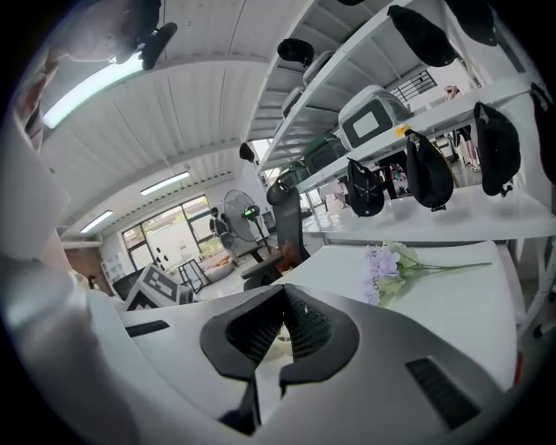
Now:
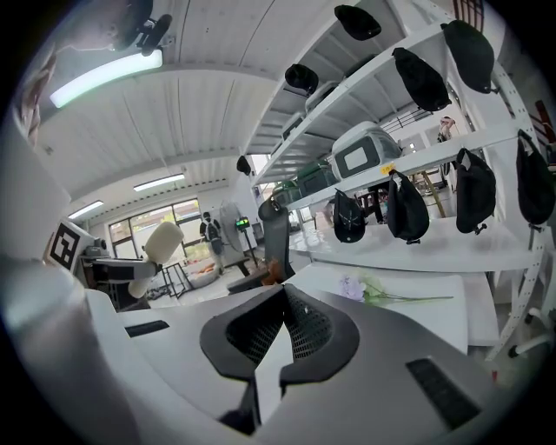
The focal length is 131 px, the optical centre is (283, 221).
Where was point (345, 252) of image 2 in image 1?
[363, 229]
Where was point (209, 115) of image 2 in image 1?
[205, 108]
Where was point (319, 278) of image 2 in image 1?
[339, 257]
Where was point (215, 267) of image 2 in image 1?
[230, 259]
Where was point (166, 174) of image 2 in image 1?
[170, 174]
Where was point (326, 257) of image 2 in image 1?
[342, 236]
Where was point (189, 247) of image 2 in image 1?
[203, 243]
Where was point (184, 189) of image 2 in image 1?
[191, 187]
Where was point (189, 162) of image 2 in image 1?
[192, 158]
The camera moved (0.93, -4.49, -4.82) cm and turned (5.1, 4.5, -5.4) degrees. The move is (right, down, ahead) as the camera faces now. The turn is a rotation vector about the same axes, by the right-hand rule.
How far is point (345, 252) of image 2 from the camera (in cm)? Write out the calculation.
Same point in image 1: (363, 229)
Lens distortion: too large to triangulate
Estimated depth ≈ 73.3 cm
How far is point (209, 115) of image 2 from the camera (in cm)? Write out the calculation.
Same point in image 1: (205, 108)
Lens distortion: too large to triangulate
Estimated depth ≈ 164.2 cm
